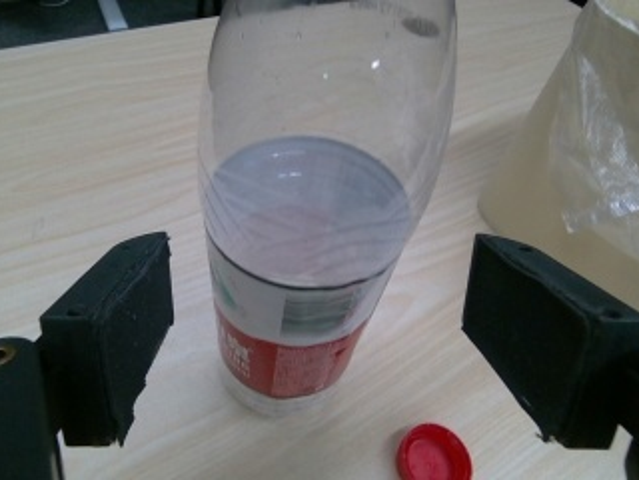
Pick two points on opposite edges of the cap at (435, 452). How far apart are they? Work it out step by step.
Physical span ≈ 3.3 cm
Edges: (398, 452), (468, 452)
Span in pixels = 468 - 398 = 70 px
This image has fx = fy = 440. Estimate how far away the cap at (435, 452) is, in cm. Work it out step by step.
Distance from the camera = focal length * physical span / span in pixels = 440 * 3.3 / 70 = 20.7 cm
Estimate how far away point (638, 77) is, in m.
0.20
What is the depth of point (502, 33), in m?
0.50
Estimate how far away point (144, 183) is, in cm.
30.3
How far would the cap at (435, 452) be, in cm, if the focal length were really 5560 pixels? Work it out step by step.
Distance from the camera = focal length * physical span / span in pixels = 5560 * 3.3 / 70 = 262.1 cm
